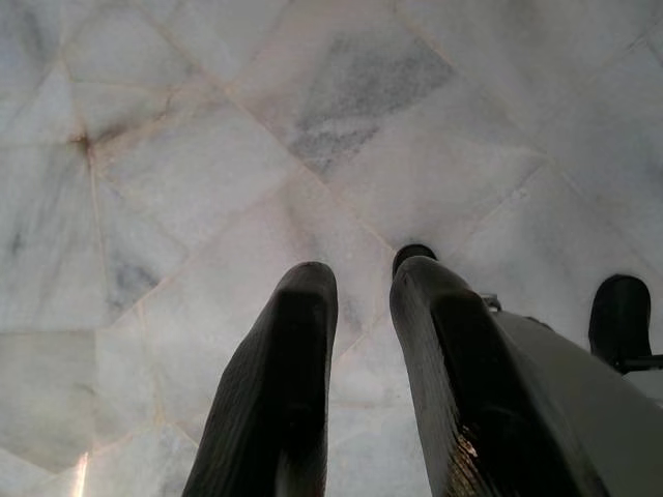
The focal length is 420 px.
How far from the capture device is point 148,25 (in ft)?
2.245

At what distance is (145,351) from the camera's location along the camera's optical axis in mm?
722

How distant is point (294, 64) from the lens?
653 mm

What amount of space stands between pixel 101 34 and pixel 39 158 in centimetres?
23.8

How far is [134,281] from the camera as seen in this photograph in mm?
717

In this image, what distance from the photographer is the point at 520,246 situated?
2.058ft

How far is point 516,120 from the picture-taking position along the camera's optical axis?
0.617 m

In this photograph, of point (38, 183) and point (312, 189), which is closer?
point (312, 189)

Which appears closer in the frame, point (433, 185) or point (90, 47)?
point (433, 185)

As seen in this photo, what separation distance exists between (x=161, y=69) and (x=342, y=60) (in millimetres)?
299

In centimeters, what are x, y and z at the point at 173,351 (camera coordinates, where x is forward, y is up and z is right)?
(71.4, -17.2, -27.1)

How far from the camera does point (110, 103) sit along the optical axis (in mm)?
703

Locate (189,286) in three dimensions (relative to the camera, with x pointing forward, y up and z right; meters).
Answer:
(0.703, -0.061, -0.241)

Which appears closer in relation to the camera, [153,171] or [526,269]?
[526,269]

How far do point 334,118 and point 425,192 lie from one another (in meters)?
0.180

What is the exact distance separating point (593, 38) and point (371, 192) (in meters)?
0.384

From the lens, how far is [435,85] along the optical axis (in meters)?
0.628

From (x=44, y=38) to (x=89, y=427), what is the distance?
2.232 feet

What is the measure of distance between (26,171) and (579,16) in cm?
92.4

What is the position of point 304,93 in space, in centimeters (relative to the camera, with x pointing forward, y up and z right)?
(65.4, 24.3, -4.6)

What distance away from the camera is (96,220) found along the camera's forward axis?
2.364 ft
